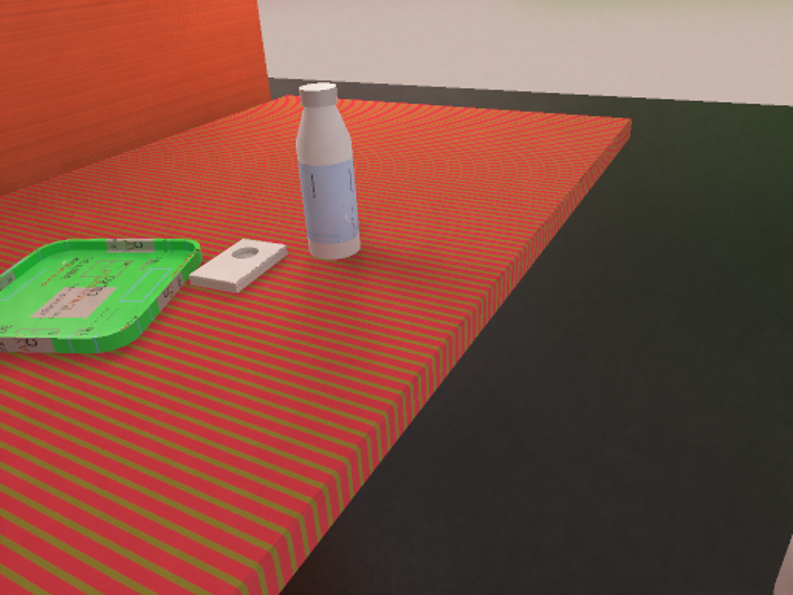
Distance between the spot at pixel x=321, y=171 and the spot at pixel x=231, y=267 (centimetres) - 11.1 centimeters
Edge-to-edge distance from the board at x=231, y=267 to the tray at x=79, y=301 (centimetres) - 0.7 centimeters
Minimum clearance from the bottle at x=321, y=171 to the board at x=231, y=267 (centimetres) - 2.0 centimeters
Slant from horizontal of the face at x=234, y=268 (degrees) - 0°
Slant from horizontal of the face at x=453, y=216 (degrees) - 0°
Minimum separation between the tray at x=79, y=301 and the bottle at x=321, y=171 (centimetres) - 9.6 centimeters
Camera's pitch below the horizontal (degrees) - 29°
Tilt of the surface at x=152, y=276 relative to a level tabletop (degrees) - 0°
